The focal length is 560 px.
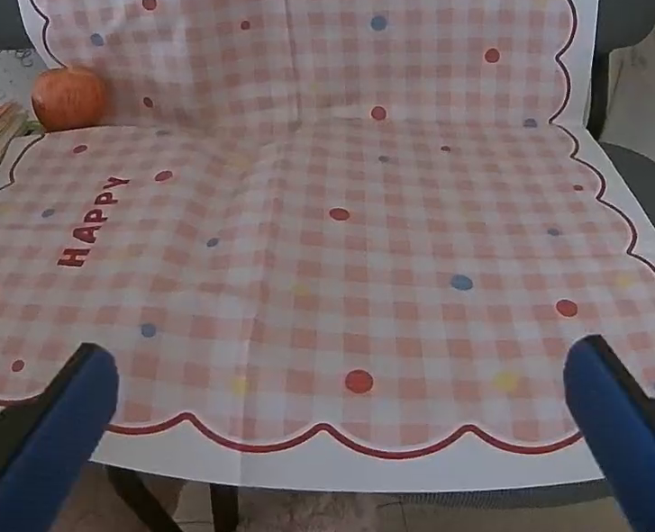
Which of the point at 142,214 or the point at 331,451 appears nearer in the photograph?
the point at 331,451

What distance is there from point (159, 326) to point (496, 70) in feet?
1.304

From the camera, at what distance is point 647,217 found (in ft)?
1.327

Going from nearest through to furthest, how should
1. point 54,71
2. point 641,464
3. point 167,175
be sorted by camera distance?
point 641,464
point 167,175
point 54,71

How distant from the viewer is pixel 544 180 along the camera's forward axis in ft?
1.489

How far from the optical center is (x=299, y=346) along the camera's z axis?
316 mm

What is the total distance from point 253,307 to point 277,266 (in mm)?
39

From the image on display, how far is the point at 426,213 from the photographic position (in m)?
0.417

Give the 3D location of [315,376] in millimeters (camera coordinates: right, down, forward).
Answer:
(-6, 61, 302)

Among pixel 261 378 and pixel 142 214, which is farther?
pixel 142 214

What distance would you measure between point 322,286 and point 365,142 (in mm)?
193

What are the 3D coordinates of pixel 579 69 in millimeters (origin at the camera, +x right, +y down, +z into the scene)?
(254, -191, 492)

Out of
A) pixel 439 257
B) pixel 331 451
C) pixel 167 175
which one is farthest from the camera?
pixel 167 175

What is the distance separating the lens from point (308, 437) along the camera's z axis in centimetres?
28.6

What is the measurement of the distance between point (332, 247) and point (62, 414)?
29.9 centimetres

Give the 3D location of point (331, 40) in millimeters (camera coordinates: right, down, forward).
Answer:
(3, -214, 500)

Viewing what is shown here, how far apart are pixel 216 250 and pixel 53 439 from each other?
11.51 inches

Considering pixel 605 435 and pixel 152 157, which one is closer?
pixel 605 435

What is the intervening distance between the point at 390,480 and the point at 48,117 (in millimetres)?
467

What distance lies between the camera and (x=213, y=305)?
0.329 m

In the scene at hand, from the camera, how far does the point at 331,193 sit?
0.424 metres

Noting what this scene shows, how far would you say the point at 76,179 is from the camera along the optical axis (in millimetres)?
447

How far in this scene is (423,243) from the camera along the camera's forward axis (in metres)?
0.389
